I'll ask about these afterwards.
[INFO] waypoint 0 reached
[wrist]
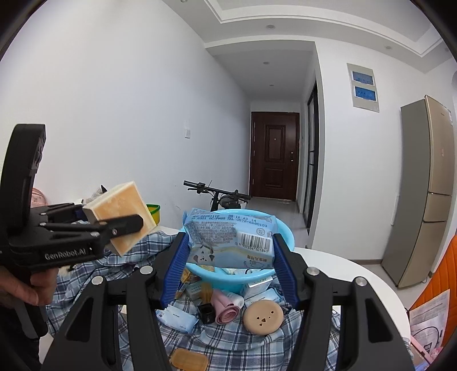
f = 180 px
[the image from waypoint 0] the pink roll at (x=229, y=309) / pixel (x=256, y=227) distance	10.8 inches
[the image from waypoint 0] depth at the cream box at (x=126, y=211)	6.0 inches
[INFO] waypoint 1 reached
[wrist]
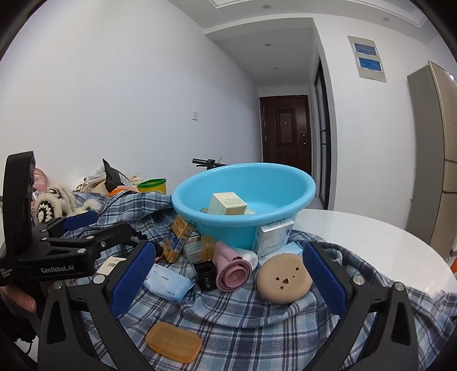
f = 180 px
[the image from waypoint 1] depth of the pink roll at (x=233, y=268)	8.8 inches
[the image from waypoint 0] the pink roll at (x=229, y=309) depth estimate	11.3 inches
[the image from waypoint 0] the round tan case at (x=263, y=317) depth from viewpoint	11.0 inches
